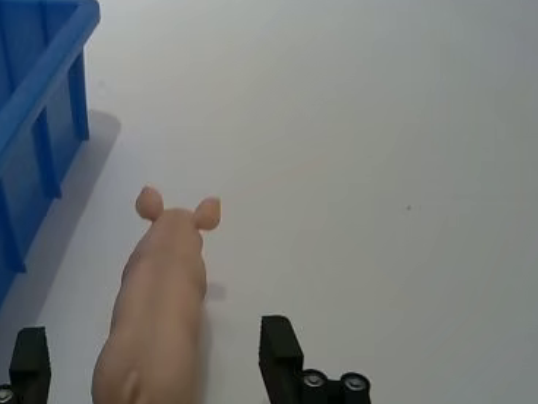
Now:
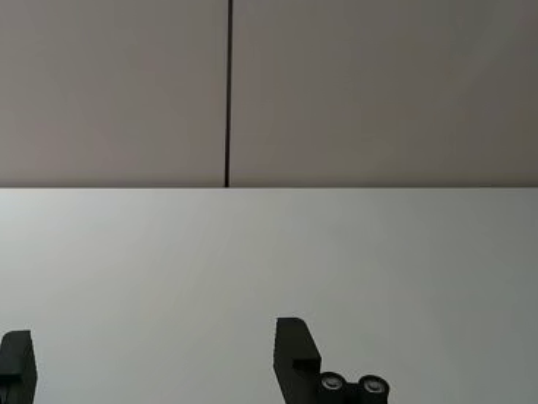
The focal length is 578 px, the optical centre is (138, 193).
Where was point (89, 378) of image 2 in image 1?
[213, 141]
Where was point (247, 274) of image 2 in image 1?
[401, 61]
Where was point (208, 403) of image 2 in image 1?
[353, 182]
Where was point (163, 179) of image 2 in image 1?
out of view
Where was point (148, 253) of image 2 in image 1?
[281, 28]
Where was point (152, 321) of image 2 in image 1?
[286, 94]
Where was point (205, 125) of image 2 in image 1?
out of view
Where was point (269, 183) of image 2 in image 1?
out of view
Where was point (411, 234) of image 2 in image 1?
out of view
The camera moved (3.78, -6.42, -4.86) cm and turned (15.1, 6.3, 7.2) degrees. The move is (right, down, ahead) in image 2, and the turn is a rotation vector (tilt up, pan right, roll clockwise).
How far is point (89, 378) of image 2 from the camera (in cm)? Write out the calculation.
In image 1: (213, 141)
Lens distortion: small
Corrected for the turn = (213, 141) rotated by (-15.1, -6.3, -7.2) degrees = (152, 289)
Parallax in y = 289 − 378 = -89 px
Pixels from centre = 289 − 193 = 96 px
Depth = (focal length × move down − pixels from centre × move ahead) / parallax = (578 × (-6.42) − 96 × (-4.86)) / (-89) = (-3710.76 − (-466.56)) / (-89) = -3244.2 / (-89) = 36.5 cm
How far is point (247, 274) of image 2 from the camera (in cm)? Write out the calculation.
In image 1: (401, 61)
Lens distortion: small
Corrected for the turn = (401, 61) rotated by (-15.1, -6.3, -7.2) degrees = (313, 192)
Parallax in y = 192 − 274 = -82 px
Pixels from centre = 192 − 193 = -1 px
Depth = (focal length × move down − pixels from centre × move ahead) / parallax = (578 × (-6.42) − (-1) × (-4.86)) / (-82) = (-3710.76 − 4.86) / (-82) = -3715.62 / (-82) = 45.3 cm
